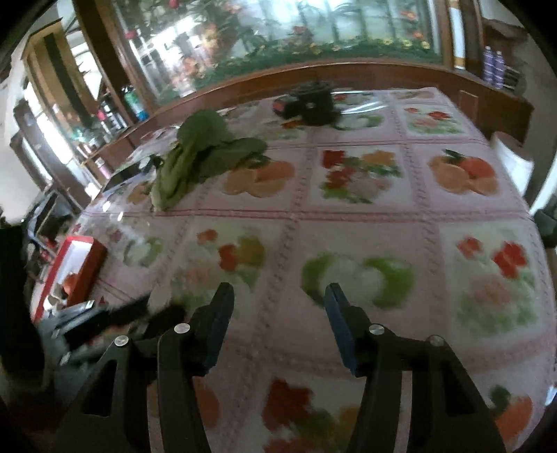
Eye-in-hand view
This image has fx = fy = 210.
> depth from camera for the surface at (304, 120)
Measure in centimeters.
Depth: 30.6 cm.
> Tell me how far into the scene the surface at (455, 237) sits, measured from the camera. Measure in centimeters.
It's about 12.8 cm away.
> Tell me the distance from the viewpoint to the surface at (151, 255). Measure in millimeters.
Depth: 215 mm.
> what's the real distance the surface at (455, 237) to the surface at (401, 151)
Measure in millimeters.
They're about 124 mm apart.
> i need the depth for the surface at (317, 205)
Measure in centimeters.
Its depth is about 19.6 cm.
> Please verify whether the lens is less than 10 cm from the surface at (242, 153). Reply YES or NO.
NO.
